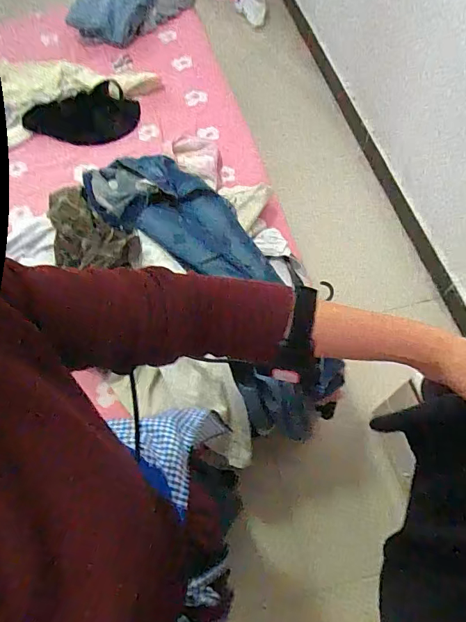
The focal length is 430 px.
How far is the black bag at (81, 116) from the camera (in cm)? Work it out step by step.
Opposite edges: (39, 134), (137, 100)
True span ~ 37.4 cm
Span in pixels = sqrt((137 - 39)**2 + (134 - 100)**2) = 104 px
Depth = focal length * true span / span in pixels = 430 * 37.4 / 104 = 154.6 cm
